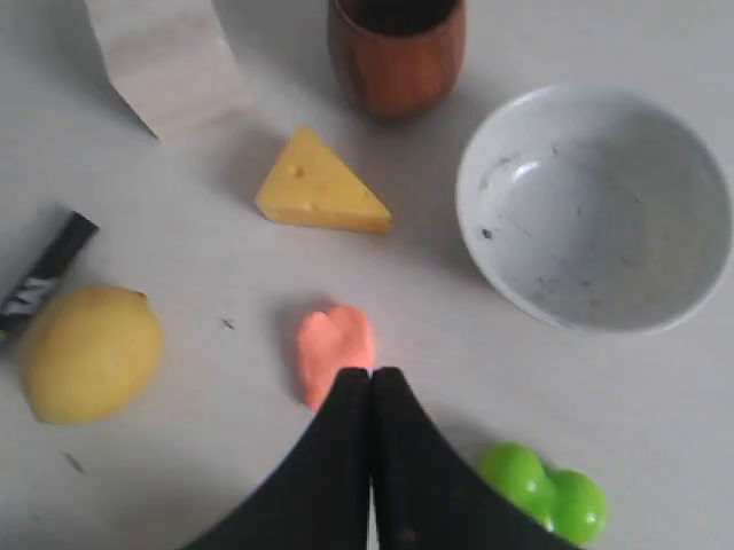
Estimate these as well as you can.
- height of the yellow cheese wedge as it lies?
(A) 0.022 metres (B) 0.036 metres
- (B)
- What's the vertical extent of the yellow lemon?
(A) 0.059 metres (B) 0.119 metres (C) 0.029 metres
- (A)
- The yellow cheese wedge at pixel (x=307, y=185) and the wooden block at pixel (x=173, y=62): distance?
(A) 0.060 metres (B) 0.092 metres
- (B)
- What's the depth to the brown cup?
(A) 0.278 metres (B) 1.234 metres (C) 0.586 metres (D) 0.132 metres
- (A)
